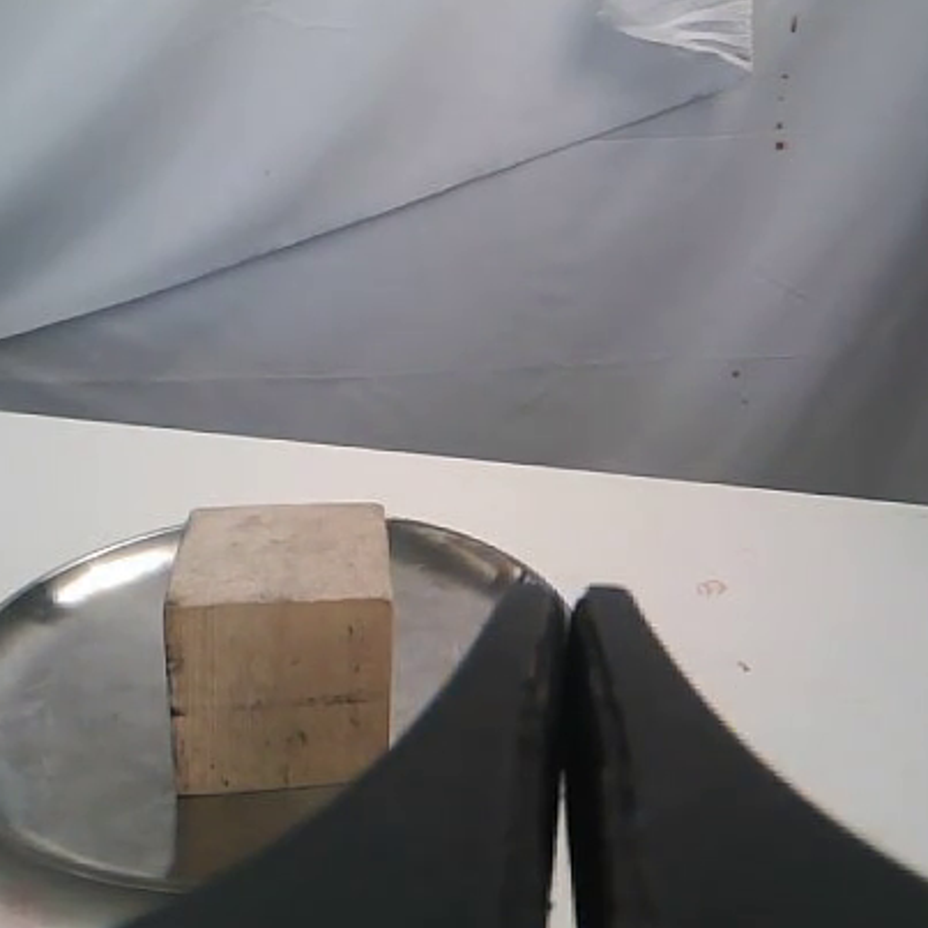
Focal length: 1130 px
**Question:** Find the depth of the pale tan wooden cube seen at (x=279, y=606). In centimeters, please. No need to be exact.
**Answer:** Estimated at 40 centimeters.

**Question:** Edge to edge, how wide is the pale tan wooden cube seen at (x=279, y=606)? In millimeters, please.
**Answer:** Around 77 millimeters across.

